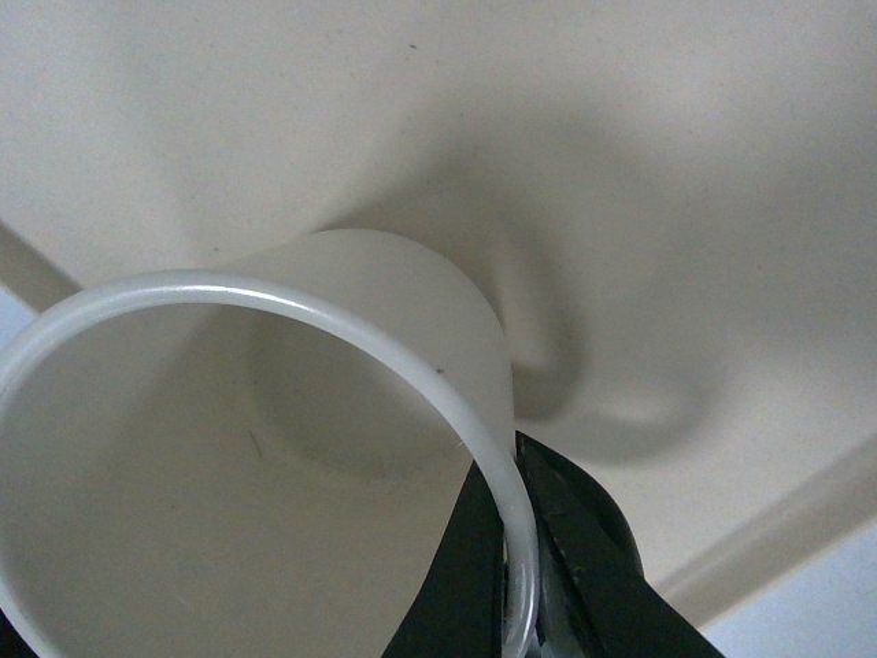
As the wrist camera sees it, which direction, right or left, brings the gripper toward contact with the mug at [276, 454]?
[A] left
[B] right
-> [A] left
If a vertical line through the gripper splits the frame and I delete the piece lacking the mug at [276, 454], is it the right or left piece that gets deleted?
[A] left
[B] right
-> [B] right
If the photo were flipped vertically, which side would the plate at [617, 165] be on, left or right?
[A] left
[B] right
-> [B] right
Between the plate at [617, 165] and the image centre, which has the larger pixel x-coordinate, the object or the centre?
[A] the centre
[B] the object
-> [B] the object
